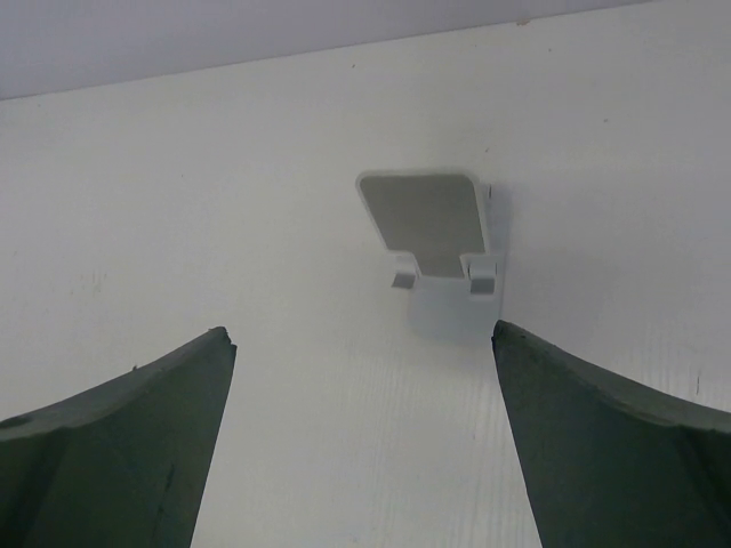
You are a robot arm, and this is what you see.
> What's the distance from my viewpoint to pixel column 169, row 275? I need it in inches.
Looks like 17.4 in.
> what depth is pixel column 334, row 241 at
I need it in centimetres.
Pixel column 334, row 241 sits about 37.0 cm away.
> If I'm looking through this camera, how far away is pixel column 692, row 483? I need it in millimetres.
58 mm, roughly.
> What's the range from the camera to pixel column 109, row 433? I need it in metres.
Pixel column 109, row 433 sits about 0.078 m away.
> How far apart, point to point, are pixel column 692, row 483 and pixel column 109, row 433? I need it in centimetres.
About 9.1 cm apart.
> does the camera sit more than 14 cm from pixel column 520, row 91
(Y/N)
Y
